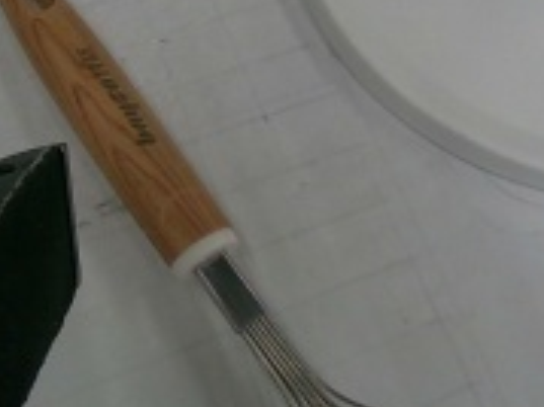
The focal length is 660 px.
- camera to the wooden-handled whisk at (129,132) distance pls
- In this image, the depth of the wooden-handled whisk at (129,132) is roughly 7.1 inches.
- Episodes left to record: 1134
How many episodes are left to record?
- There are 1134 episodes left to record.
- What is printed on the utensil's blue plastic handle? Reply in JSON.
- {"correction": "The handle is not blue plastic; it is brown and looks like wood.", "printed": "dark lettering"}
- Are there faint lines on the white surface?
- Yes, faint lines run across the white surface.
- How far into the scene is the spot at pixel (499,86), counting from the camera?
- The distance from the camera to the spot at pixel (499,86) comes out to 8.3 inches.
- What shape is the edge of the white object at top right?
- Curved, like part of a circle.
